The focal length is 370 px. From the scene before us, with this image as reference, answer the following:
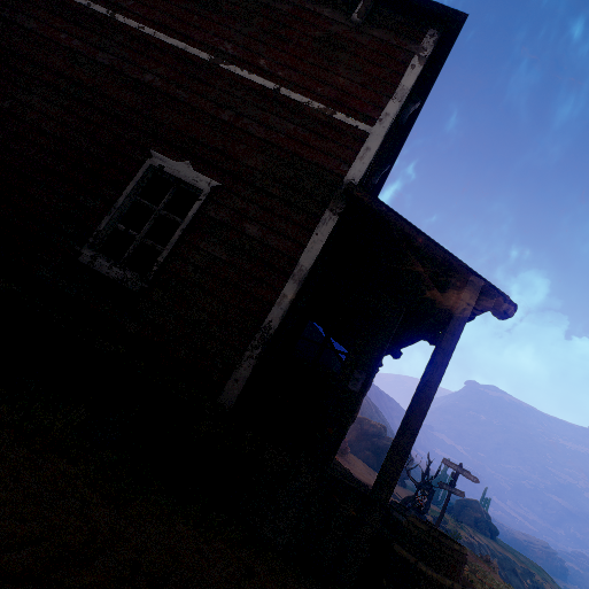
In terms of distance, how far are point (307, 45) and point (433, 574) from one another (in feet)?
21.8

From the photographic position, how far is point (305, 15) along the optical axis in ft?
18.4

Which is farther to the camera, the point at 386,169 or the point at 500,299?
the point at 386,169

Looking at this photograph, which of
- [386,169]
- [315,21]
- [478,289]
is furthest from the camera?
[386,169]

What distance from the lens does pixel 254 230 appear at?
4555mm

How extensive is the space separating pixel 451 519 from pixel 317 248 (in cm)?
4080

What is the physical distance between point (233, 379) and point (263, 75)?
419cm

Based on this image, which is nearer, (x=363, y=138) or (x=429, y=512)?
(x=363, y=138)

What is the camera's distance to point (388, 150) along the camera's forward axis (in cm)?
816

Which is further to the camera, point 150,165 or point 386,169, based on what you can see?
point 386,169

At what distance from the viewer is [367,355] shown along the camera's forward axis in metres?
4.69

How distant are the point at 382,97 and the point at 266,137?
1.71 meters

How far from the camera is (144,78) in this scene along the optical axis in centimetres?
513

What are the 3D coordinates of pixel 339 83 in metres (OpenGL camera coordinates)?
(0.60, 2.91, -5.27)

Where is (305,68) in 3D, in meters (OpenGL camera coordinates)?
(0.14, 3.16, -5.32)

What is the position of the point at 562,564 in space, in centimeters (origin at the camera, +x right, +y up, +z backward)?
(5329, -5423, -7478)

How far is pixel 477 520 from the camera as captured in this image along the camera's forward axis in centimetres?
4321

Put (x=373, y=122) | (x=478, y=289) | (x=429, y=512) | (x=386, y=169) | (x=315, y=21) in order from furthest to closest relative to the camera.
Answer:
(x=429, y=512) → (x=386, y=169) → (x=315, y=21) → (x=373, y=122) → (x=478, y=289)

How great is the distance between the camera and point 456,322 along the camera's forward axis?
13.7 ft

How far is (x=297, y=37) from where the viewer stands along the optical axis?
18.0 ft

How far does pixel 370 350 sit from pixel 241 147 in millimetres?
3127

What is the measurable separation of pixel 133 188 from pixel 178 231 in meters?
0.86

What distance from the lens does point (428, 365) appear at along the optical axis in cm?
410
